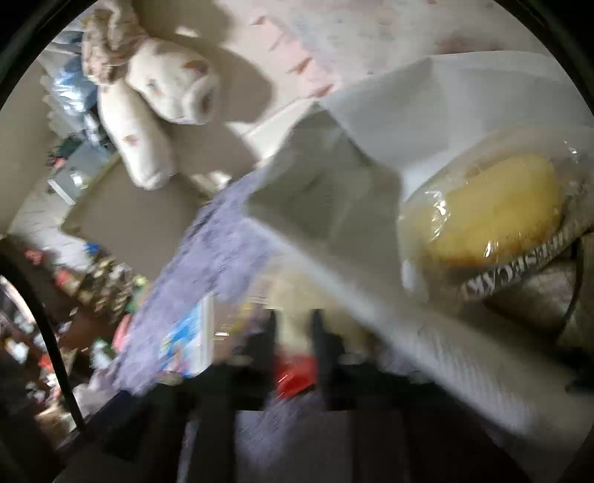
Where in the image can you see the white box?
[408,97]

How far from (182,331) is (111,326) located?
7.805 ft

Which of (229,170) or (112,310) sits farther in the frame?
(112,310)

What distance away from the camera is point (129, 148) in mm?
375

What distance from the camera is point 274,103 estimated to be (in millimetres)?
335

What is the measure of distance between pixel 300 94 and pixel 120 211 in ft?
1.971

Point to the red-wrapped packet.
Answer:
(293, 375)

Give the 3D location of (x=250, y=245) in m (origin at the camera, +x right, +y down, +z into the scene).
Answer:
(-0.060, -0.019, 0.309)

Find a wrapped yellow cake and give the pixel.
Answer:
[490,211]

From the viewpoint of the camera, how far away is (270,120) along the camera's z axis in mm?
374

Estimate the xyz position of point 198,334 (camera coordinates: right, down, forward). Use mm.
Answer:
(-74, 59, 160)

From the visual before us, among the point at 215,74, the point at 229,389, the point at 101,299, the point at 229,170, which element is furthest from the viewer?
the point at 101,299

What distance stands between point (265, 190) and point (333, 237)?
0.229 feet

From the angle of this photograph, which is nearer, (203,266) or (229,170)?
(203,266)

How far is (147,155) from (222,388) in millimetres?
496

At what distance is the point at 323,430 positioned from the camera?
10.9 centimetres

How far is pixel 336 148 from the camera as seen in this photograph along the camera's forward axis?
0.175 meters

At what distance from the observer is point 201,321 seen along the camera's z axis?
0.558 feet

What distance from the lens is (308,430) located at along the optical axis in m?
0.115

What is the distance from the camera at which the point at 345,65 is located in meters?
0.141
